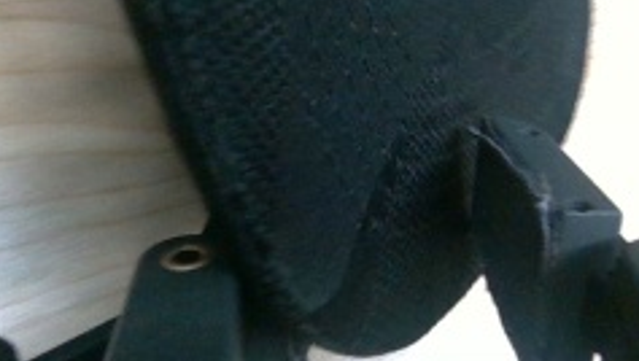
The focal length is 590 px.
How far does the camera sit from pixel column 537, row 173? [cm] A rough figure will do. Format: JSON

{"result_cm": 8}

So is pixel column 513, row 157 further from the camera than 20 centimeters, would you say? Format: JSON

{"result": false}

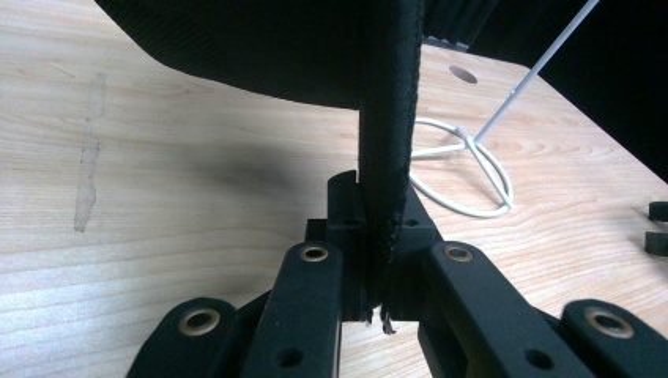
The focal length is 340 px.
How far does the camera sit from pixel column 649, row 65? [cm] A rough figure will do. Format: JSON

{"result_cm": 90}

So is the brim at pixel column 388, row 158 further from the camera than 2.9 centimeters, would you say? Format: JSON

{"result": true}

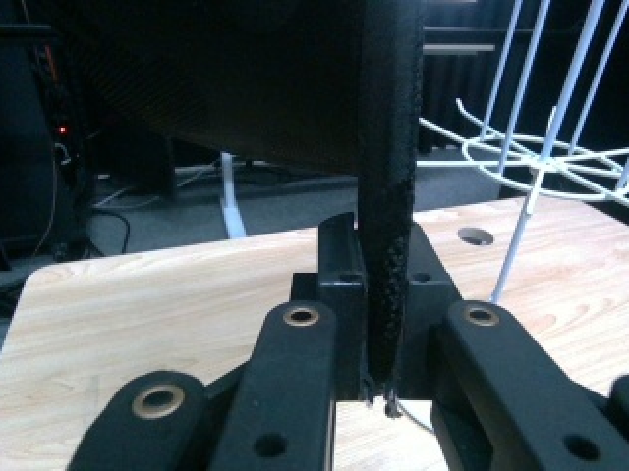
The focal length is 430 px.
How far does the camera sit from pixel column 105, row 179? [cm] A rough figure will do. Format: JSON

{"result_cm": 203}

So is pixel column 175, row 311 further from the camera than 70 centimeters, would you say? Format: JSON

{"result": false}

